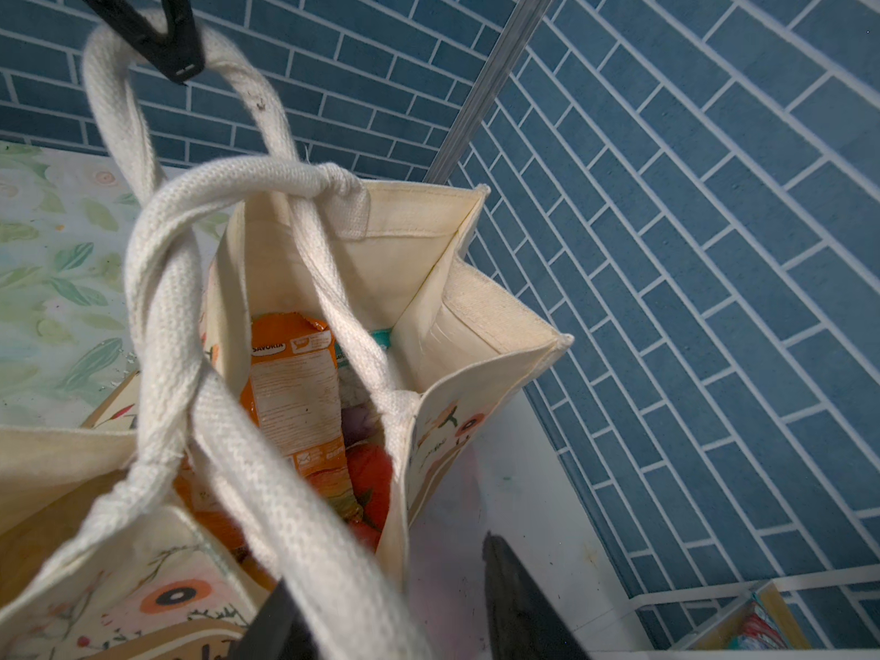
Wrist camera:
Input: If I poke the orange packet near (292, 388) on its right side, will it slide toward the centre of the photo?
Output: No
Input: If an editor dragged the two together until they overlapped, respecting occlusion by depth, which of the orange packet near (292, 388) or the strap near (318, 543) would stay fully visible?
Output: The strap
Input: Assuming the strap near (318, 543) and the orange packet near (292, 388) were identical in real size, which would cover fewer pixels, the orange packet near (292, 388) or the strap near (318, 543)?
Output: The orange packet
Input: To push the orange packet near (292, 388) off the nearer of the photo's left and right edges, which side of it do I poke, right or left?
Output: Right
